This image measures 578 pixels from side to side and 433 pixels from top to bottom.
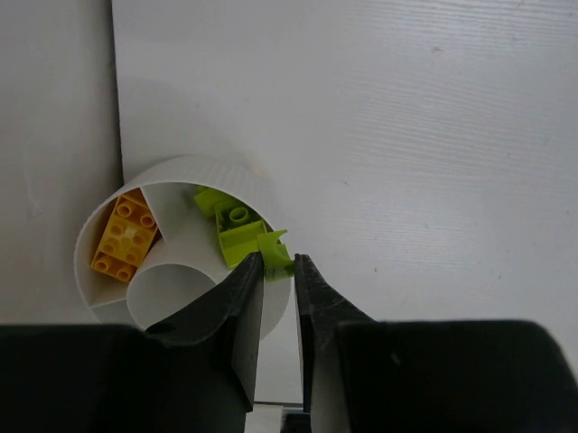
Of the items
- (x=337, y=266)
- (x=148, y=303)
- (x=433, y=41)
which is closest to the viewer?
(x=148, y=303)

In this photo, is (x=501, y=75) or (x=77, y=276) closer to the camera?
(x=77, y=276)

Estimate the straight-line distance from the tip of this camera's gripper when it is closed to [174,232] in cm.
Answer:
11.5

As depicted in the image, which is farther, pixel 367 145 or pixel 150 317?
pixel 367 145

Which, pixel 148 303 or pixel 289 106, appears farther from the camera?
pixel 289 106

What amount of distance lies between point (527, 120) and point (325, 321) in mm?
317

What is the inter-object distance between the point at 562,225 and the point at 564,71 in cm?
14.6

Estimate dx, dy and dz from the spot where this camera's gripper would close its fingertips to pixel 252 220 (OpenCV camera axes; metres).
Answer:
(-0.021, -0.017, 0.092)

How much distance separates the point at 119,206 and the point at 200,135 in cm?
9.7

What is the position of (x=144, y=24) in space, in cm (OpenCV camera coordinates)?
(-10.9, -14.6, 25.9)

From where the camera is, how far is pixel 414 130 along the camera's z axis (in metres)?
0.300

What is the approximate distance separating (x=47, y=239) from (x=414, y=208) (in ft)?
0.960

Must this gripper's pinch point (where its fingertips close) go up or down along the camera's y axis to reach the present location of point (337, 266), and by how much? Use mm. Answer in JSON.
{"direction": "down", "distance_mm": 29}

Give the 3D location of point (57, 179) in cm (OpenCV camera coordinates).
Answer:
(-15.1, -2.7, 22.5)

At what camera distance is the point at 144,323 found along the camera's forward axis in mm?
230

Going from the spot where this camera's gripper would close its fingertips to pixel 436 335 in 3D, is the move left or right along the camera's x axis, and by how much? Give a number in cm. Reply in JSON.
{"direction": "right", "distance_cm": 2.0}

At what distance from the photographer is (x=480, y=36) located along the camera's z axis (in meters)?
0.272

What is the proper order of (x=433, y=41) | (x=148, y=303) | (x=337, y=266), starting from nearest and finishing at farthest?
(x=148, y=303), (x=433, y=41), (x=337, y=266)

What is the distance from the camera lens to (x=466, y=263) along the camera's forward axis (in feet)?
1.177

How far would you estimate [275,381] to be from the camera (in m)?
0.415

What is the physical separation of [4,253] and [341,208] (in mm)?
246

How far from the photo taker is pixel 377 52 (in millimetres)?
274

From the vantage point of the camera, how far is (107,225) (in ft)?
0.776

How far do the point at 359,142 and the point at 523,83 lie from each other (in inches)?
5.56

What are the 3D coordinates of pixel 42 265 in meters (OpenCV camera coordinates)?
(-0.156, 0.028, 0.219)

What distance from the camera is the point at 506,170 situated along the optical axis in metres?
0.319

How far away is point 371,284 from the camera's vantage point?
364 millimetres
